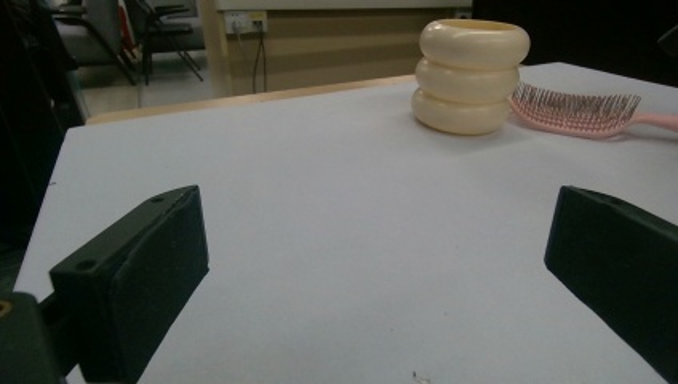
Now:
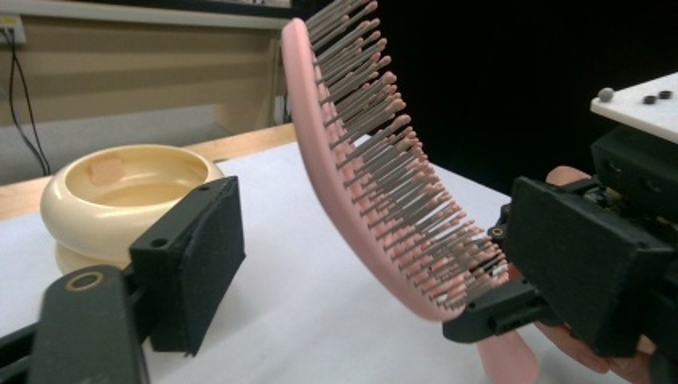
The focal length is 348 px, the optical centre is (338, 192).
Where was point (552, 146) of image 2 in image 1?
out of view
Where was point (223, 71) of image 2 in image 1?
[401, 50]
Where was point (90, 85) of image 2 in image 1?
[302, 63]
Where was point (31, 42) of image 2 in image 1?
[270, 31]
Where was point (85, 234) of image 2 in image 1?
[454, 46]
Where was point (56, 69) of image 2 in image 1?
[283, 51]
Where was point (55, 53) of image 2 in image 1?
[283, 38]
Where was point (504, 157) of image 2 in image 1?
out of view
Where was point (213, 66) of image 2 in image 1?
[393, 45]
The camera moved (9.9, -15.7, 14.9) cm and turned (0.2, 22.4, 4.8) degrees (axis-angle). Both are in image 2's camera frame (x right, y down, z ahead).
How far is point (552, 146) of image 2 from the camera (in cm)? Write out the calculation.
Match in image 1: out of view, so can't triangulate
Depth ≈ 100.9 cm
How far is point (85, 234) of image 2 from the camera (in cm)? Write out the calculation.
Match in image 1: (454, 46)
Lens distortion: small
Without the rotation = (454, 46) rotated by (-0.2, -22.4, -4.8) degrees = (302, 50)
Parallax in x = 302 - 85 = 217 px
Pixels from centre = 302 - 338 = -36 px
Depth = (focal length × move right - pixels from centre × move ahead) / parallax = (348 × 9.9 - (-36) × 14.9) / 217 = (3445.2 - (-536.4)) / 217 = 3981.6 / 217 = 18.3 cm
